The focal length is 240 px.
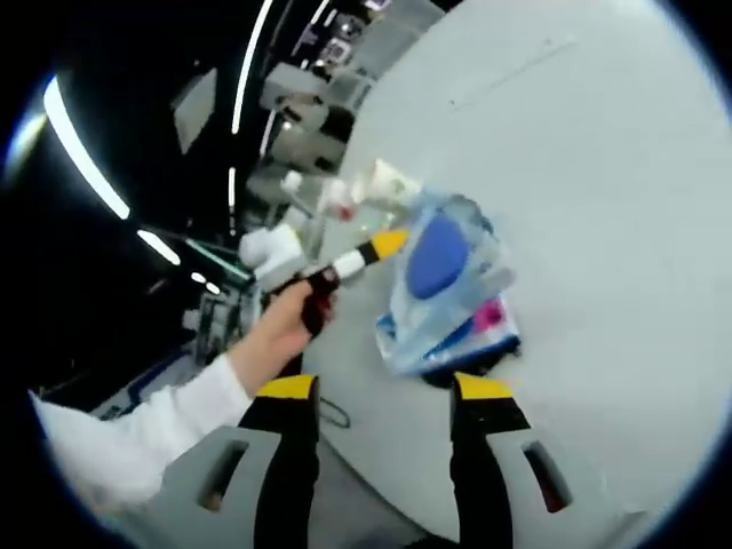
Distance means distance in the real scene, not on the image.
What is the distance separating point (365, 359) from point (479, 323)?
21.7 cm

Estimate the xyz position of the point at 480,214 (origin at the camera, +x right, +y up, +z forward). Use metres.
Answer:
(0.079, 0.041, 0.171)

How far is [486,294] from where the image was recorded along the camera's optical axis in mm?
131

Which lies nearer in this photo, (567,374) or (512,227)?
(567,374)

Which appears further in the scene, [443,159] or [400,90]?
[400,90]

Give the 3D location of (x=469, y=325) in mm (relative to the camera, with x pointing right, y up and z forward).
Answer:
(74, -46, 182)

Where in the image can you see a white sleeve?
[132, 437]

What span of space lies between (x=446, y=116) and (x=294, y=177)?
0.828 feet

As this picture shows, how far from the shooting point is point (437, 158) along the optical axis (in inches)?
12.44

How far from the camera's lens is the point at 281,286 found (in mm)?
267

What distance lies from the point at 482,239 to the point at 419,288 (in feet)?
0.25

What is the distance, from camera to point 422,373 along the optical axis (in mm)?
211

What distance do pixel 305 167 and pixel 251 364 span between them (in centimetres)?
440.8

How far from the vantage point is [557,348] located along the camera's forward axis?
0.13m

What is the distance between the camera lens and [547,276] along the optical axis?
15.4 centimetres

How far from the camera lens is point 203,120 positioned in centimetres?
217.0

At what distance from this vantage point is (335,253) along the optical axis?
1.902 ft

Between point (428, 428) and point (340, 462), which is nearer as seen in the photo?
point (428, 428)
